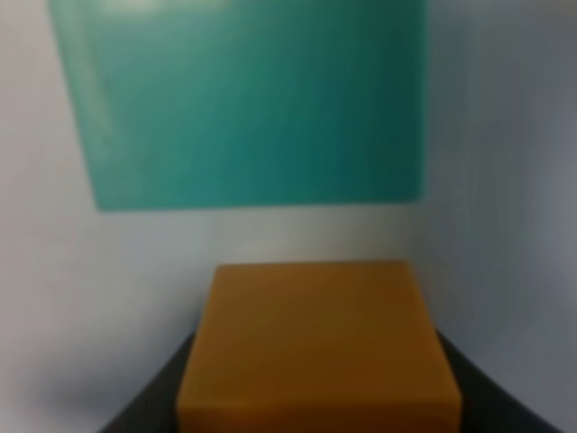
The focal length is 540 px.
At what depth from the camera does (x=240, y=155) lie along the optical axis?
0.356ft

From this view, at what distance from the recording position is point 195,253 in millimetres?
115

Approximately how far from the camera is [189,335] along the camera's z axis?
4.80 inches

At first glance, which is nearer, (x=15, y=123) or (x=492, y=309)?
(x=15, y=123)

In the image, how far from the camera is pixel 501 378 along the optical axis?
13.1cm

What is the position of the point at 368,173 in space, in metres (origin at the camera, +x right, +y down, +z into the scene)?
(0.017, -0.009, 0.111)

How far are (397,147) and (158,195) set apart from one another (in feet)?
0.16

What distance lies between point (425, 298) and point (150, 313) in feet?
0.20

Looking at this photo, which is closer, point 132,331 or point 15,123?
point 15,123

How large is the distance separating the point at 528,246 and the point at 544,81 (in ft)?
0.11

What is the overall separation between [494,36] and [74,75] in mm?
77

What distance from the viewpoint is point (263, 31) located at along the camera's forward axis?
0.327 ft

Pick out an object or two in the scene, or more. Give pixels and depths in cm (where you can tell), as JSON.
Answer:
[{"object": "teal cube", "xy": [244, 100], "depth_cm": 10.4}, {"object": "orange cube", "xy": [315, 343]}]

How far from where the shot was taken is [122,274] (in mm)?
116

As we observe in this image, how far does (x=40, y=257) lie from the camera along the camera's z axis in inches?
4.47

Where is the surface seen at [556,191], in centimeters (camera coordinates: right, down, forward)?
(5.5, -0.6, 11.1)

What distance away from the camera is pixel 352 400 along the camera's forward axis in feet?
0.29
